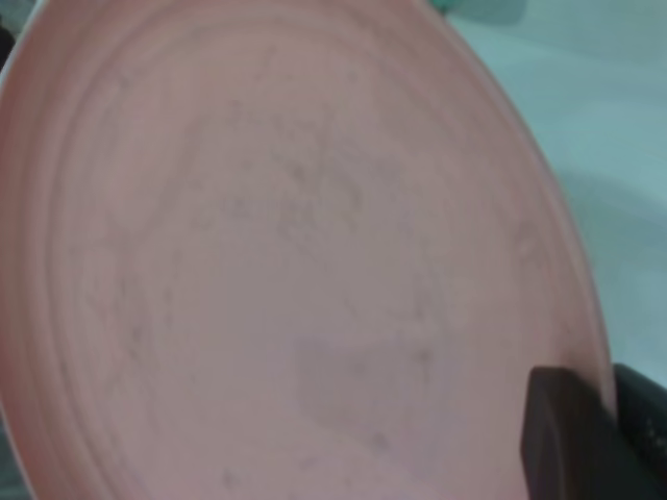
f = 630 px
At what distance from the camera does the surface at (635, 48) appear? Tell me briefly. 0.345 metres or so.
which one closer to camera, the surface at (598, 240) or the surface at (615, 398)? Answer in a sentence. I'd say the surface at (615, 398).
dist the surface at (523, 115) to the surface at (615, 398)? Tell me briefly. Just about 0.291 metres.
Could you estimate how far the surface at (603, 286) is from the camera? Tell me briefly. Depth: 0.331 metres.
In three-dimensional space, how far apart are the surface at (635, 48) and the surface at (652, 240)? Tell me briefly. About 0.107 metres apart.
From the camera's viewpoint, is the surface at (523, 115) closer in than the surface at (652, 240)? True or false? false
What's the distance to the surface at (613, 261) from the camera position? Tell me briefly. 0.331 metres, roughly.
